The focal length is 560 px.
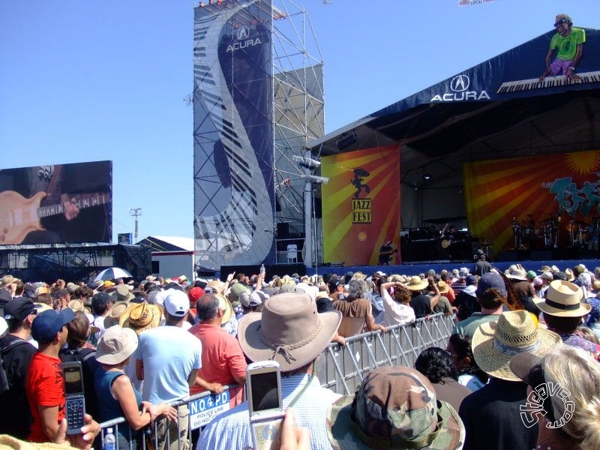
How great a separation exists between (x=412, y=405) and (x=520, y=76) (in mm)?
17431

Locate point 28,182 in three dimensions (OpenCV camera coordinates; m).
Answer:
(-14.40, -2.24, 29.45)

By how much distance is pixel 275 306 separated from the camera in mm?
2201

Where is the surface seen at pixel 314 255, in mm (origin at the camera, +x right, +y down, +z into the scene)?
(539, 1120, 20500)

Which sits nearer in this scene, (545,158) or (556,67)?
(556,67)

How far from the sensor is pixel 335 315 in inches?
92.8

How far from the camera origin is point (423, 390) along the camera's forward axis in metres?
1.55

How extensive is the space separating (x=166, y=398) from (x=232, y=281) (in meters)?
6.73

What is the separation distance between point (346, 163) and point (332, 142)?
0.95m

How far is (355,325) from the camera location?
573cm

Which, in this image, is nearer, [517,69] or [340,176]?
[517,69]

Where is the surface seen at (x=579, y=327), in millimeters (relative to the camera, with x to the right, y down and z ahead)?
(1798, 659, 3578)

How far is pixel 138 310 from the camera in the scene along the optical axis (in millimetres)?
4293

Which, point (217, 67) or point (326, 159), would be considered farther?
point (217, 67)

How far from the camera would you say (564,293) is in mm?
3578

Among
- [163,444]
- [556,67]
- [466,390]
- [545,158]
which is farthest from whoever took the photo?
[545,158]

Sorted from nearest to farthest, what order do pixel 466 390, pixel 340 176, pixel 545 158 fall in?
pixel 466 390 → pixel 340 176 → pixel 545 158

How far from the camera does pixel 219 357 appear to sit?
3.94 metres

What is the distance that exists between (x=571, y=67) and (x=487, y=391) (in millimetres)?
16414

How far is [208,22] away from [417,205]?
41.9ft

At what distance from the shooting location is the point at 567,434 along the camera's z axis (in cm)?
162

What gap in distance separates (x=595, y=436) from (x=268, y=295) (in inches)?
216

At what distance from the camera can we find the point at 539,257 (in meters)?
19.0
